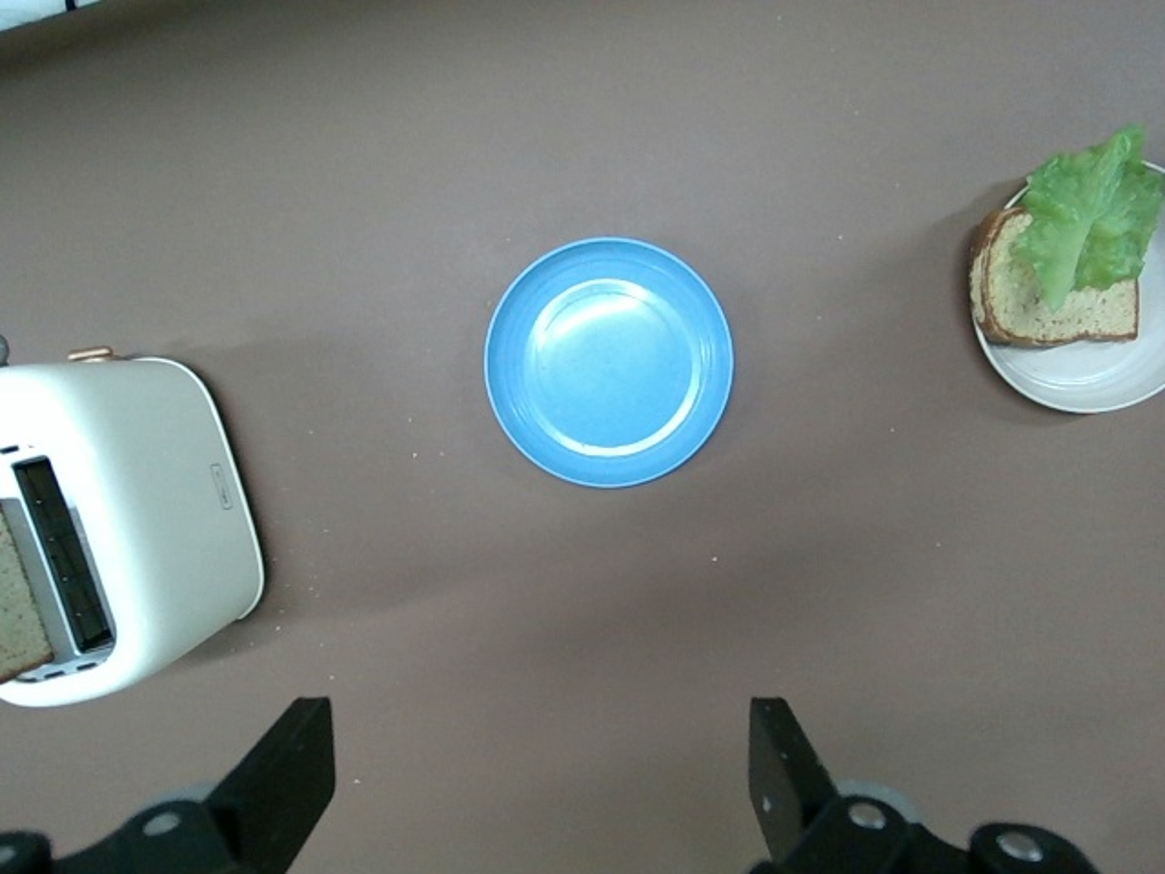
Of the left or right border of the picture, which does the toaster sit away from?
Right.

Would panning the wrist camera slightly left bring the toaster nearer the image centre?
Yes.

